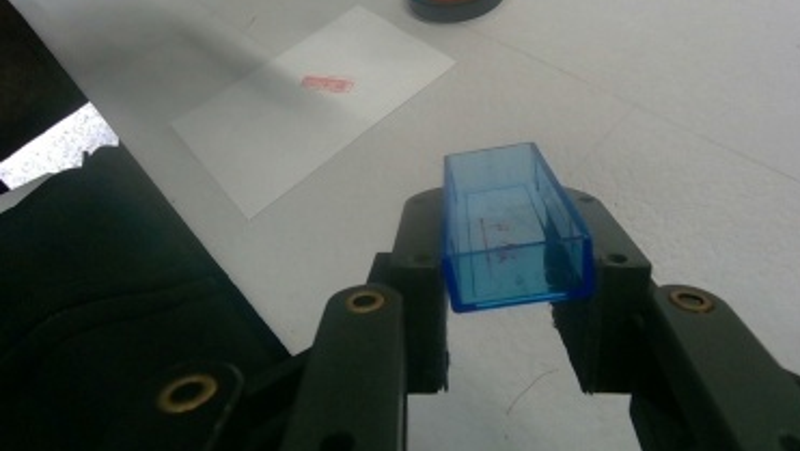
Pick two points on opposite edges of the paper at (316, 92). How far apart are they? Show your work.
Physical size ≈ 14.5 cm
Edges: (210, 172), (398, 31)
Size in pixels = sqrt((398 - 210)^2 + (172 - 31)^2) = 235 px
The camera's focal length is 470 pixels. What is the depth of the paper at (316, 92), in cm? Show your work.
Distance from the camera = focal length * physical size / size in pixels = 470 * 14.5 / 235 = 29.0 cm
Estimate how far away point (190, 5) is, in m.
0.37
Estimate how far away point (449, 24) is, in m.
0.30
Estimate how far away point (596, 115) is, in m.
0.24
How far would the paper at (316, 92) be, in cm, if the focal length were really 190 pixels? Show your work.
Distance from the camera = focal length * physical size / size in pixels = 190 * 14.5 / 235 = 11.7 cm
